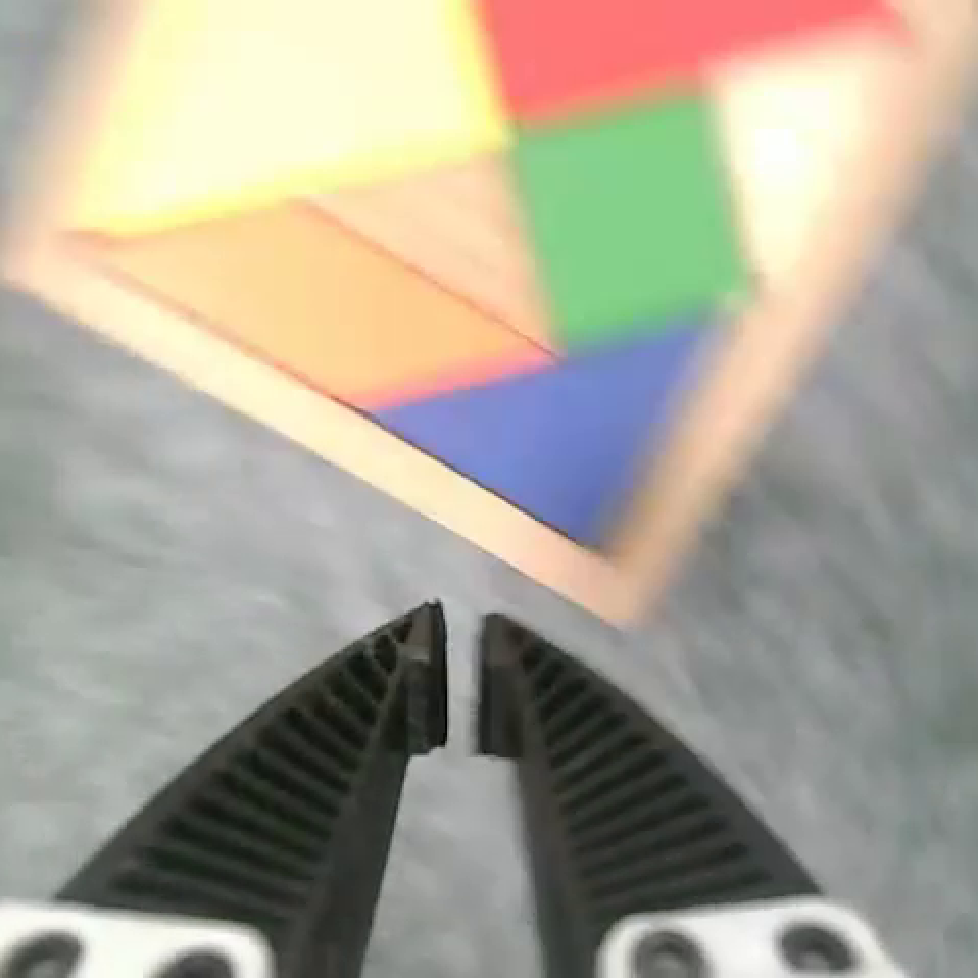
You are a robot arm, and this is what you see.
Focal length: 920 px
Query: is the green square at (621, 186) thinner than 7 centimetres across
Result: yep
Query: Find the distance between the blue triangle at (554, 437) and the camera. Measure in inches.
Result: Looks like 6.6 inches.
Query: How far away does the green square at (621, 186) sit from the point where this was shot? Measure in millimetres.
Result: Close to 157 millimetres.
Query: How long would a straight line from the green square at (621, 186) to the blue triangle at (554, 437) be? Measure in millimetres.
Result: About 44 millimetres apart.
